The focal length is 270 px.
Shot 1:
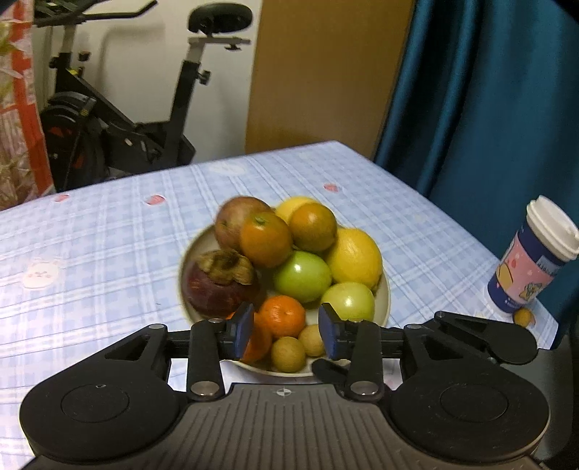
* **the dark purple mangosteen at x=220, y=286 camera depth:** 18.7 cm
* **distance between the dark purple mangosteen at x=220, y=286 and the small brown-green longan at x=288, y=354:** 6.8 cm
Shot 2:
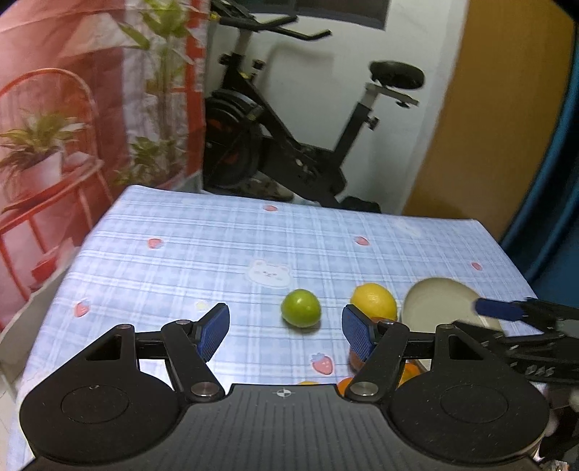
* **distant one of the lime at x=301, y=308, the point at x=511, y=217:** the point at x=511, y=217
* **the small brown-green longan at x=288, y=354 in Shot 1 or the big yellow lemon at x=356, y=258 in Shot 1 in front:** the small brown-green longan
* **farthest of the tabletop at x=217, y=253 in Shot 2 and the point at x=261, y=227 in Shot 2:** the point at x=261, y=227 in Shot 2
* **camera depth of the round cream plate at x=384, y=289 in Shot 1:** 24.4 cm
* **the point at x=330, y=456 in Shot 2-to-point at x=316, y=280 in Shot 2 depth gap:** 34.6 cm
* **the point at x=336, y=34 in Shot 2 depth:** 93.5 cm
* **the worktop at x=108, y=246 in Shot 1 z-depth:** 26.4 cm
